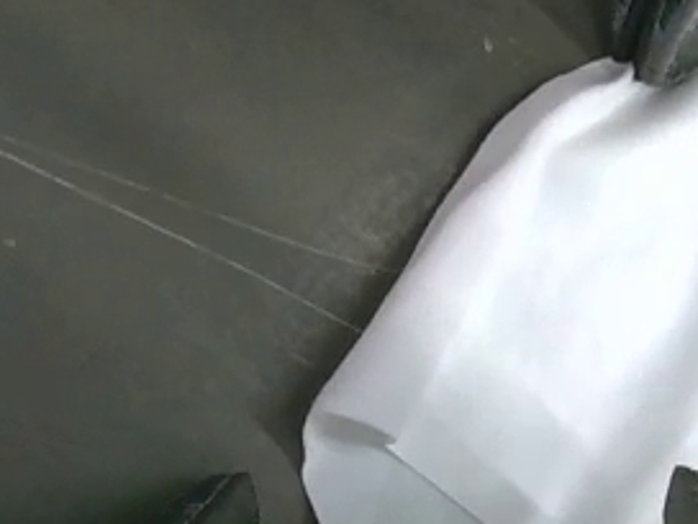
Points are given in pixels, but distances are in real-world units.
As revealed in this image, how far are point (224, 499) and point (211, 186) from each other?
5.1 centimetres

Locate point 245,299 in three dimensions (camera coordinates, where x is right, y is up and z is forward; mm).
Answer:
(-16, -6, 159)

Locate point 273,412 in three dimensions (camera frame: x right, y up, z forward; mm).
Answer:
(-12, -24, 157)

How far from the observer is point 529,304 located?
171mm

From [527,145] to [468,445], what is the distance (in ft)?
0.173

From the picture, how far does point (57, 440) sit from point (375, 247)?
0.057m

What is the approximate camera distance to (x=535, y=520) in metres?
0.166

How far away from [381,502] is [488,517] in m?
0.019

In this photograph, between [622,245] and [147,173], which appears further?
[622,245]

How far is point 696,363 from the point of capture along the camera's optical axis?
0.588 feet

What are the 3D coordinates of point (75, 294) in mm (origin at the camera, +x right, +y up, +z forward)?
(-40, -5, 152)

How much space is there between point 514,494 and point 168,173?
76 millimetres

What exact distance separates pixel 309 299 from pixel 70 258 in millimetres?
36

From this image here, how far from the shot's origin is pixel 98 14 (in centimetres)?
15.9

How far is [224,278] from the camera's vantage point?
15.8cm

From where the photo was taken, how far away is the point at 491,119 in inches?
6.87

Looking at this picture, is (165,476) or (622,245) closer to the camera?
(165,476)

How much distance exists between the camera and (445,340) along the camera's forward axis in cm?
16.6

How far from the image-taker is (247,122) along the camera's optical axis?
163 millimetres

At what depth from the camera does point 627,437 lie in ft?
0.568

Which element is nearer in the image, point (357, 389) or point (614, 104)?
point (357, 389)
